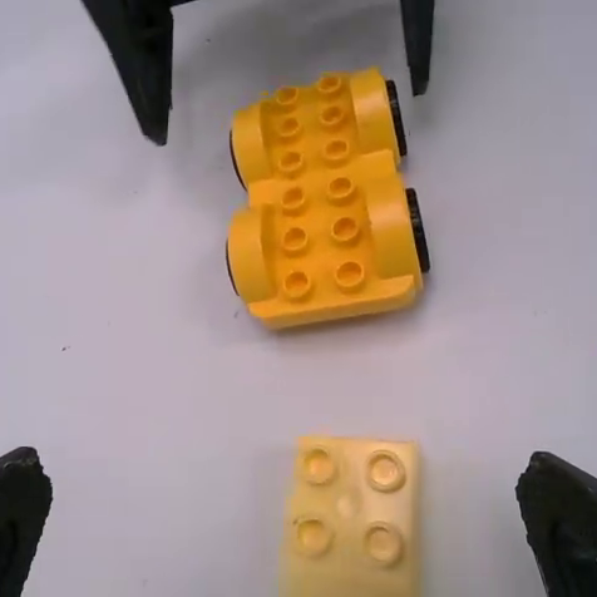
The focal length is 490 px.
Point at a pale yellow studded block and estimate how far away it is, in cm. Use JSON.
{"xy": [350, 536], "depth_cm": 11.5}
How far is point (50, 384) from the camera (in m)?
0.192
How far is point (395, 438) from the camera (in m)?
0.142
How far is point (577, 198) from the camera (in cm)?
15.4
